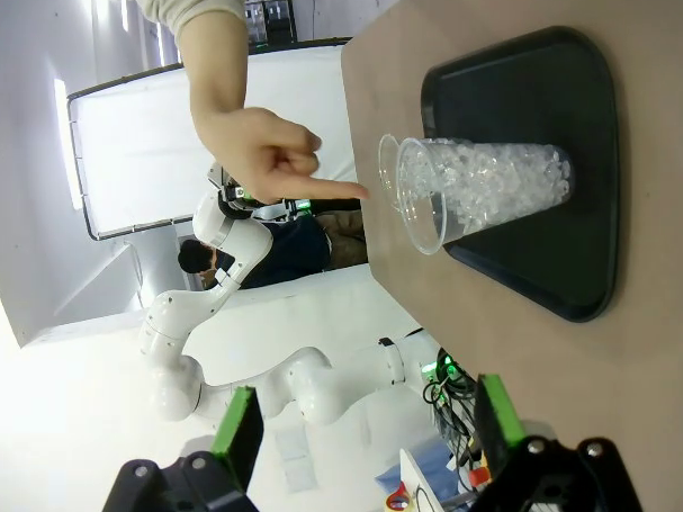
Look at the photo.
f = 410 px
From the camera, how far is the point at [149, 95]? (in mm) 1788
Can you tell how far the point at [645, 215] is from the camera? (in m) 0.263
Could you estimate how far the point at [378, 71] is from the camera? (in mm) 842
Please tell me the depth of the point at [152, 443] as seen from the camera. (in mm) 1448
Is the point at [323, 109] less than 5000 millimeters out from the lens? yep
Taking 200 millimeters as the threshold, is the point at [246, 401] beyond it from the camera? nope
